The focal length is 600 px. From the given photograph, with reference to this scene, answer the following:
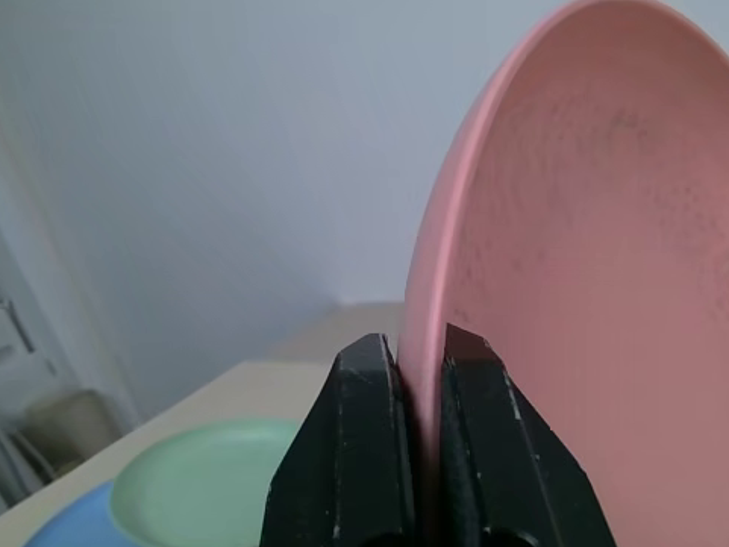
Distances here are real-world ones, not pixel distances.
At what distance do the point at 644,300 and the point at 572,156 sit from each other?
0.047 metres

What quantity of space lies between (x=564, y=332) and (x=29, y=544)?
1.930 ft

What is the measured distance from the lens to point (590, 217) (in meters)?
0.148

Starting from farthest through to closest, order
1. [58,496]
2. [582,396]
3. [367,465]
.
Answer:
[58,496] > [582,396] > [367,465]

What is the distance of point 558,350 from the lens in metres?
0.131

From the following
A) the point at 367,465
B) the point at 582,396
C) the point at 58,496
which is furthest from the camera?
the point at 58,496

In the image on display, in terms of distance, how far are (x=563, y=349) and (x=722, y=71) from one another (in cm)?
9.5

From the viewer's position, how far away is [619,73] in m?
0.152

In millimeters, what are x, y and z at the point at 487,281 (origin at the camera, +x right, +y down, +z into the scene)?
(24, 2, 117)

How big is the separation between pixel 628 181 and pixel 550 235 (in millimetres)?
41

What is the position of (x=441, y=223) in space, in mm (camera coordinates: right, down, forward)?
(10, -6, 79)

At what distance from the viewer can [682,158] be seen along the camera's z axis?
0.571 feet

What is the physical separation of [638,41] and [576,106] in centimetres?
2.4

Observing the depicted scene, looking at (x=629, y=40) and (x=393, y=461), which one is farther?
(x=629, y=40)

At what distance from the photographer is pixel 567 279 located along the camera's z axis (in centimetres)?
13.8

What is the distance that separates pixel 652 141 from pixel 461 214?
112 millimetres

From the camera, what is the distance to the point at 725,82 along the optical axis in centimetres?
16.9

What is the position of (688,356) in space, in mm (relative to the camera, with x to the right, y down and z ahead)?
(92, 24, 169)

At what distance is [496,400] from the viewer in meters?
0.069

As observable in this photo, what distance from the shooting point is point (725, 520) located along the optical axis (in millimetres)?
161

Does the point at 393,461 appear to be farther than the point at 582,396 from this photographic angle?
No

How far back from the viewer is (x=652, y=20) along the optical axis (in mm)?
144

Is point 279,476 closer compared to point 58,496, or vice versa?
point 279,476
